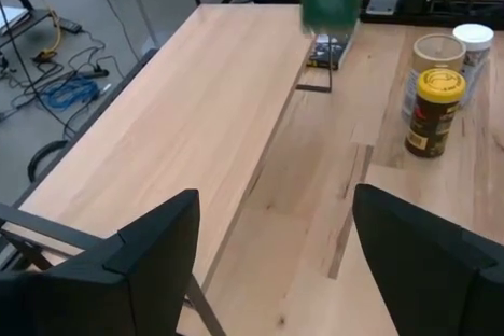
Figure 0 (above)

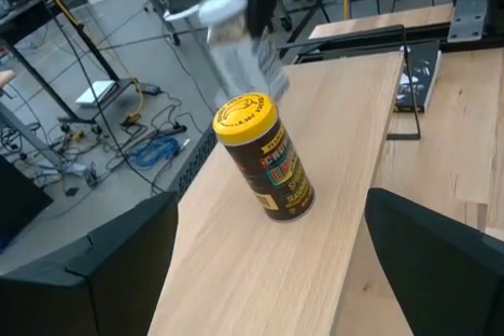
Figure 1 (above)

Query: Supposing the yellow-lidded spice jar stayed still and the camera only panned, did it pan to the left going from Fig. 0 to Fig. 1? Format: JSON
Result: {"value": "no"}
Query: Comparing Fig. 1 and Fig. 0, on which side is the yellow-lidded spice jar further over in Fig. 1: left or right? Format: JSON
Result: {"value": "left"}
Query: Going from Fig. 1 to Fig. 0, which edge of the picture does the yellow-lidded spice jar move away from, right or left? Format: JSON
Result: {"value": "left"}
